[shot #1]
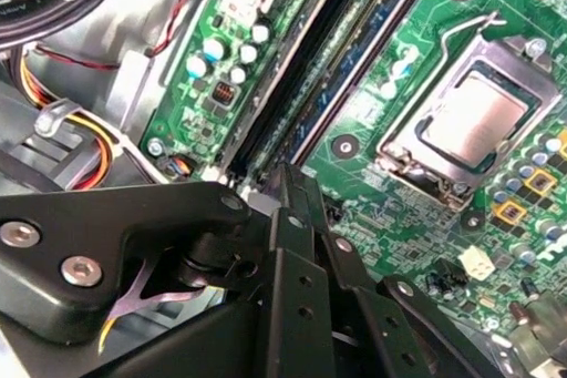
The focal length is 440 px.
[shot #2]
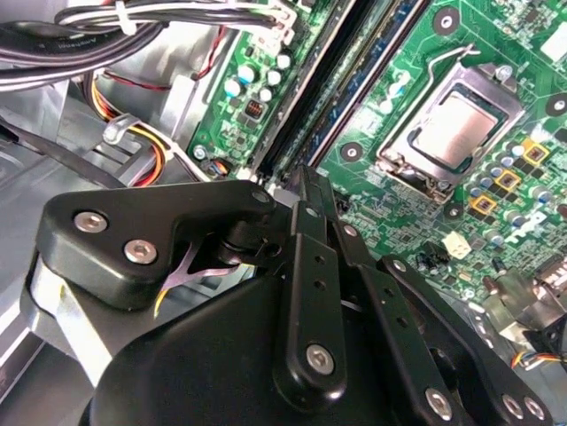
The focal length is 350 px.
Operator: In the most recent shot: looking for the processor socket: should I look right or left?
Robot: Right.
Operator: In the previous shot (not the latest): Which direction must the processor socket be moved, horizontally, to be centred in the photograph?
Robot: Left.
